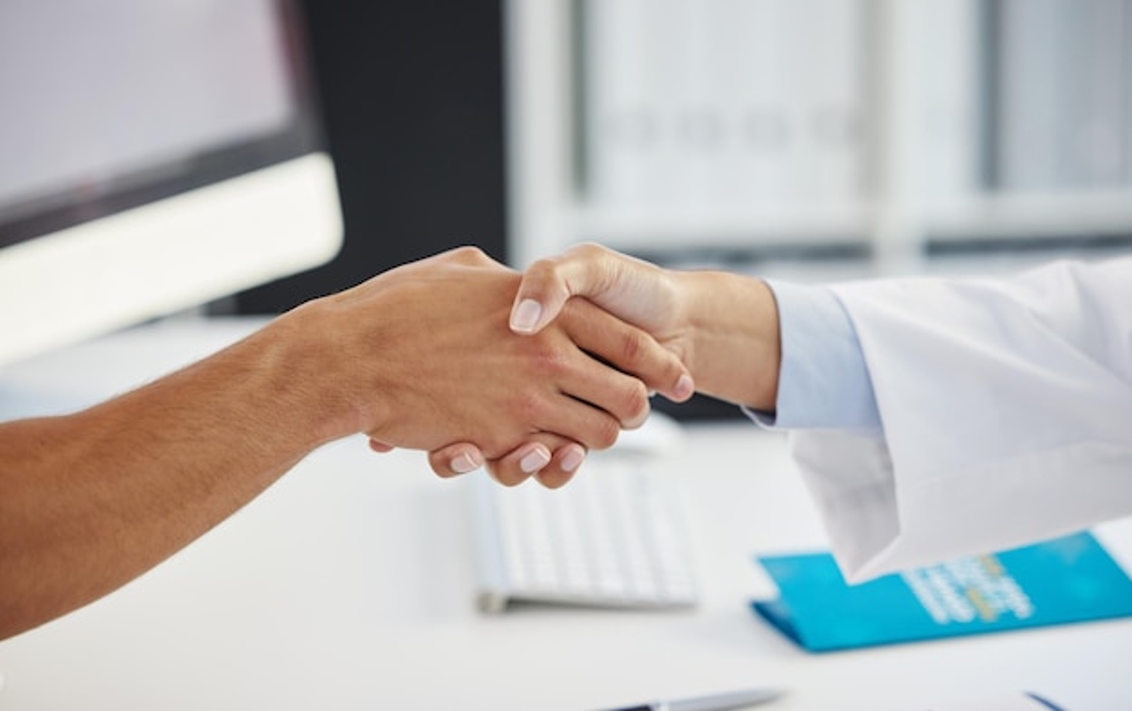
The width of the blue shirt cuff is 7.4 cm.
Looking through the camera, the blue shirt cuff is about 111.2 cm away.
The range from the camera to the white keyboard is 113.6 cm.
